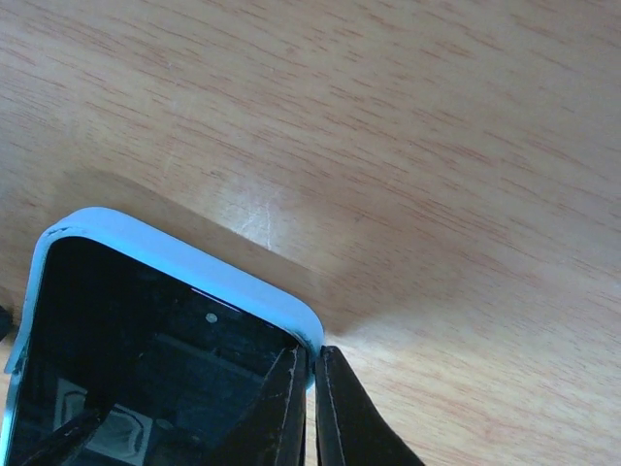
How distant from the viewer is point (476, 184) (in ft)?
0.267

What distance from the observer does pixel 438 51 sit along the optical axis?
0.235ft

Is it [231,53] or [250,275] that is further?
[250,275]

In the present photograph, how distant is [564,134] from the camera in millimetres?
75

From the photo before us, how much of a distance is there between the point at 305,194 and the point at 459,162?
34mm

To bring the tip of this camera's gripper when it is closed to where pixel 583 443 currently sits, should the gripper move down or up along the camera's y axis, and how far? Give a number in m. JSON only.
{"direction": "down", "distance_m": 0.028}

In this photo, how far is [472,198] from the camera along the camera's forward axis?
0.272ft

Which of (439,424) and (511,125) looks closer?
(511,125)

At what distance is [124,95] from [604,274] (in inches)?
4.53

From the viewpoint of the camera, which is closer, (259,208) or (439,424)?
(259,208)

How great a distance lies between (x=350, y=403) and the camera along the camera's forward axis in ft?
0.212

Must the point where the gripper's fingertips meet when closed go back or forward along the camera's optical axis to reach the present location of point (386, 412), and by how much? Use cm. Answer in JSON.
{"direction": "forward", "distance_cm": 1.8}

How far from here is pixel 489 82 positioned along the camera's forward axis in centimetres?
7.3

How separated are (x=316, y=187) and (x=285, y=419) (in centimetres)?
4.7

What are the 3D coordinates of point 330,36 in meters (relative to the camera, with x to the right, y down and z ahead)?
(0.004, -0.037, 0.073)

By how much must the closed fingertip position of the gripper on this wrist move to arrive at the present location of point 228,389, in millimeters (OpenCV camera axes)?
(-22, 9, 7)

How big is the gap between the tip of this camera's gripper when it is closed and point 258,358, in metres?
0.013

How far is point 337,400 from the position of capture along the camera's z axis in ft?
0.216

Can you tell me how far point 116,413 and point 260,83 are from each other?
0.333 ft

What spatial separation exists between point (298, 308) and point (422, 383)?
44 millimetres

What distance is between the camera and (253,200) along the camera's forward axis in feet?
0.294

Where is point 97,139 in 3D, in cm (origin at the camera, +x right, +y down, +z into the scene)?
(-4.9, -2.1, 8.8)

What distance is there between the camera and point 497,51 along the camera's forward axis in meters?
0.070

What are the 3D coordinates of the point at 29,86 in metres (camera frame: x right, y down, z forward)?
(-0.062, -0.032, 0.084)
